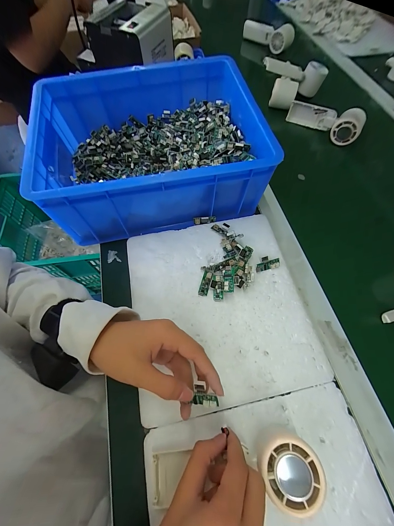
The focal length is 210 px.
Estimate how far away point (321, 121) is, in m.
0.46
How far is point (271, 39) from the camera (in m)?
0.65
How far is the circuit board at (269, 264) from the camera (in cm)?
32.9
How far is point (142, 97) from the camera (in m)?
0.30
